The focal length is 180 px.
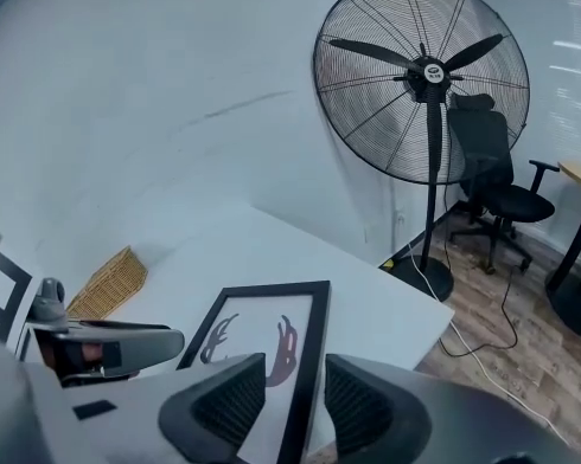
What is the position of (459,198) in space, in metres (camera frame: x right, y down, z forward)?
(1.615, -0.397, 1.341)

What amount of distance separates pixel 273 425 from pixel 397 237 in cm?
117.6

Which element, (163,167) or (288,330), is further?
(163,167)

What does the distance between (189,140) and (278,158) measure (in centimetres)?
27.6

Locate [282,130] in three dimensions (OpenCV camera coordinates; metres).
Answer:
(-0.027, -0.335, 0.565)

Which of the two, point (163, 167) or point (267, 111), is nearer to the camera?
point (163, 167)

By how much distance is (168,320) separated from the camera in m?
0.234

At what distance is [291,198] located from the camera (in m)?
0.650

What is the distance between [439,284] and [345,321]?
1.043m

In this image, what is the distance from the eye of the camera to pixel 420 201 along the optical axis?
3.361ft

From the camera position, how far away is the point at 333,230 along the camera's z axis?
782 millimetres

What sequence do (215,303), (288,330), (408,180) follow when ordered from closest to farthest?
(288,330), (215,303), (408,180)

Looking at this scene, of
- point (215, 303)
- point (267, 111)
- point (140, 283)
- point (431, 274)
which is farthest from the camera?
point (431, 274)

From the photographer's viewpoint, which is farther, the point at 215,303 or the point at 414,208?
the point at 414,208

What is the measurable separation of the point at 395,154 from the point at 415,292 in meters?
0.635

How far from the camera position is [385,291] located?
16.2 cm

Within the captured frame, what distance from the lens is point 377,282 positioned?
6.96 inches

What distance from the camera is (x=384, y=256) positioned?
102.8 centimetres

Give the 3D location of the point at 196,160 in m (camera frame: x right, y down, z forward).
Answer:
(-0.272, -0.215, 0.486)

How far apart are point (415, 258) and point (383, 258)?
0.760ft

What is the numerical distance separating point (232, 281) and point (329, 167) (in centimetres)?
57.5

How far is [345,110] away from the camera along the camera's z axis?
0.576m

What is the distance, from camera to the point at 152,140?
415 millimetres
